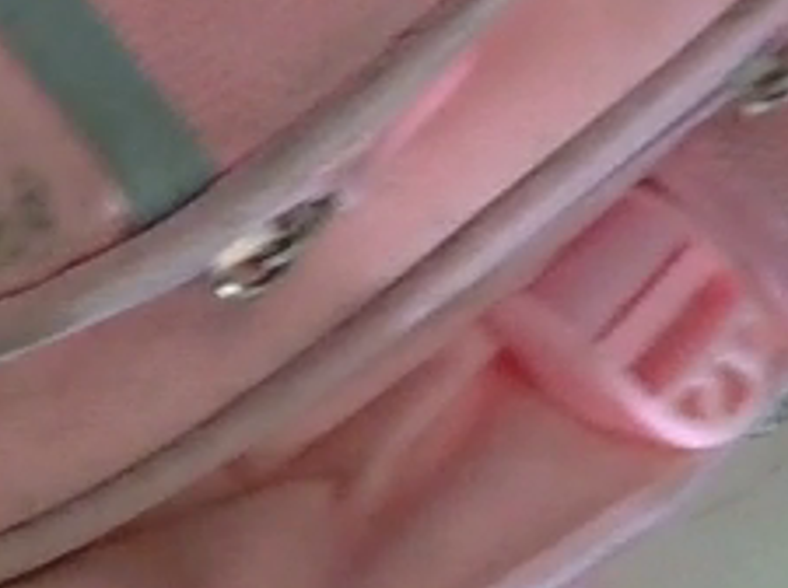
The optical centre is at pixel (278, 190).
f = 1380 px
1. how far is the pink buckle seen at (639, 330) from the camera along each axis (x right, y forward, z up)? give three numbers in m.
0.049, 0.186, -0.019
